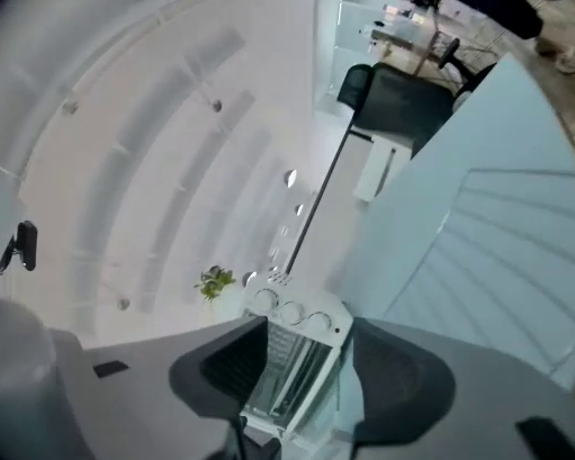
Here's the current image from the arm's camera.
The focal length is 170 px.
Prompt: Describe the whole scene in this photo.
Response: A tilted wide-angle view shows an indoor room that looks like an office or lab, with two dark gripper fingers at the bottom. Between and just beyond the fingers is a white appliance-like object with round knobs, next to a pale blue-white surface. A dark chair and cluttered desks are toward the upper right, and a white ceiling with long strips and round fixtures fills much of the left side.

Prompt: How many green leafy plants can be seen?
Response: There is one green leafy plant.

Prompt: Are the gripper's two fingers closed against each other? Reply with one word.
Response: No

Prompt: What depth would a depth sensor at the camera report for the spot at (389, 201)? No need to be exact. Tell me briefly.
Response: It's roughly 47 cm from the lens.

